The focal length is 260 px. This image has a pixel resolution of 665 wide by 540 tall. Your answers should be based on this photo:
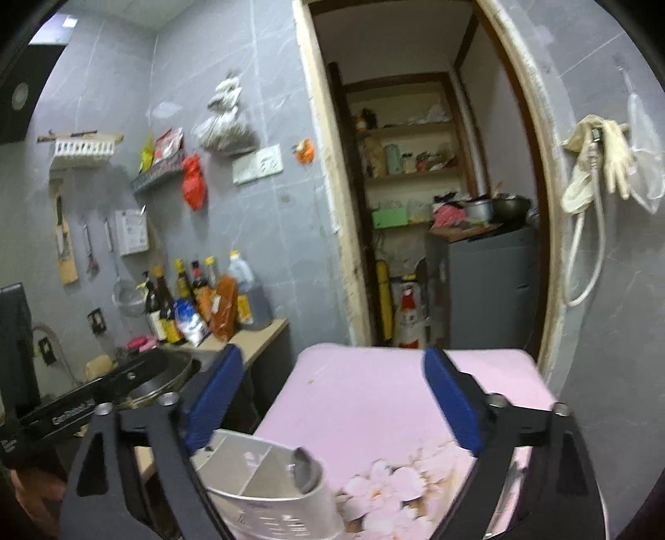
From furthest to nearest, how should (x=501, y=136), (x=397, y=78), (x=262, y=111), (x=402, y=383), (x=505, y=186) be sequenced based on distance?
(x=397, y=78)
(x=505, y=186)
(x=501, y=136)
(x=262, y=111)
(x=402, y=383)

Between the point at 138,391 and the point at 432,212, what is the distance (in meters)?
1.924

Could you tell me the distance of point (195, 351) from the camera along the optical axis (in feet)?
2.244

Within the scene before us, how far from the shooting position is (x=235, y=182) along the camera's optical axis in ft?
2.454

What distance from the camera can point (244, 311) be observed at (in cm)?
75.8

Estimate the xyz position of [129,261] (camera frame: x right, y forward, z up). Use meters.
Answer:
(-0.752, 0.741, 0.061)

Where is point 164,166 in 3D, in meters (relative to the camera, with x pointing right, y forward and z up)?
(-0.570, 0.685, 0.381)

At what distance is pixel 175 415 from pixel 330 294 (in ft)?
2.387

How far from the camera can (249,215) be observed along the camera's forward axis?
2.547 ft

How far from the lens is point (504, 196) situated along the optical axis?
3.211ft

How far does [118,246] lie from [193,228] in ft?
1.038

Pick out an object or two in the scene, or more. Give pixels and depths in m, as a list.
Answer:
- spoon bowl [306,470]: 0.156 m
- table [374,407]: 0.372 m
- holder [266,490]: 0.176 m

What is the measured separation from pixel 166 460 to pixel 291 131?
0.798 m

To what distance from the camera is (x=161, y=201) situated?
0.848 meters

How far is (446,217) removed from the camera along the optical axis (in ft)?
5.170

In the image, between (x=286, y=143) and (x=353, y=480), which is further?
(x=286, y=143)

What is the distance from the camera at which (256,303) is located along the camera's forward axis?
0.766 m

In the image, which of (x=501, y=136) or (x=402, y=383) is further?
(x=501, y=136)
